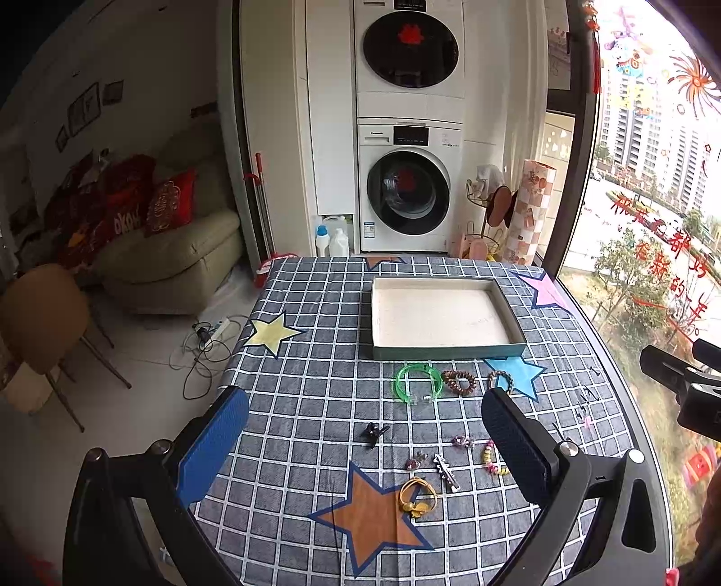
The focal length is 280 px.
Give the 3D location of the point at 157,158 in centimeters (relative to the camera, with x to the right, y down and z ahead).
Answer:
(-149.1, -108.2, 138.1)

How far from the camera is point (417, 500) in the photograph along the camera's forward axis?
29.3 centimetres

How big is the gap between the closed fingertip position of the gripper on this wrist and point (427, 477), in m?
0.282

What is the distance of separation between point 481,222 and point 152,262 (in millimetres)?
1883

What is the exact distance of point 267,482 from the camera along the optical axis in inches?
12.23

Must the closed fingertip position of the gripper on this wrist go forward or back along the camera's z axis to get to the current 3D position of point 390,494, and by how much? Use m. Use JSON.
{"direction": "forward", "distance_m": 0.172}

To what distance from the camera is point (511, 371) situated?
0.443m

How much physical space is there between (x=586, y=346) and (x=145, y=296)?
179.3cm

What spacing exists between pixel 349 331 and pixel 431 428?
9.56 inches

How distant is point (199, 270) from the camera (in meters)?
1.088

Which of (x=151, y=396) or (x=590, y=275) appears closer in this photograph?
(x=151, y=396)

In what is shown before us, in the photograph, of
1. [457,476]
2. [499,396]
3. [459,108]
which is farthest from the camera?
[459,108]

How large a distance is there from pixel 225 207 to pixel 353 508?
5.082 ft

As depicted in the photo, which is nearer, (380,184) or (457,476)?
(457,476)

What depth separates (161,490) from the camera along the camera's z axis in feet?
0.163

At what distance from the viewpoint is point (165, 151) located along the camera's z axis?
4.383ft

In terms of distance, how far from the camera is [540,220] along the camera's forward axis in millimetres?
1081

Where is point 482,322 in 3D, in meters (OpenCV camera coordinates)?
(0.244, 0.030, 0.534)

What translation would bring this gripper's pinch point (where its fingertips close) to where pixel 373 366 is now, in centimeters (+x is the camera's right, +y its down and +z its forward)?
(1.8, 6.5, 33.8)

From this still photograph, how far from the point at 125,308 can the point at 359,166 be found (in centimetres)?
161.6

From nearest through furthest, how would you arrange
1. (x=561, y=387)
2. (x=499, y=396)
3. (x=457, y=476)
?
1. (x=499, y=396)
2. (x=457, y=476)
3. (x=561, y=387)

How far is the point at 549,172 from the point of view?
92.1 centimetres

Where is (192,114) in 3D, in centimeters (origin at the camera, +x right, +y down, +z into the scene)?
(-136.0, -154.5, 149.3)

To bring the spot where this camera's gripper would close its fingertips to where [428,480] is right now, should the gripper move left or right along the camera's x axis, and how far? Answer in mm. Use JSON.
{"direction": "right", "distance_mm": 87}

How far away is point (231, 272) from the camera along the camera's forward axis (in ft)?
5.546

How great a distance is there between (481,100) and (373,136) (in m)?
0.680

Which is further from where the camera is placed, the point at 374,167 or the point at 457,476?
the point at 374,167
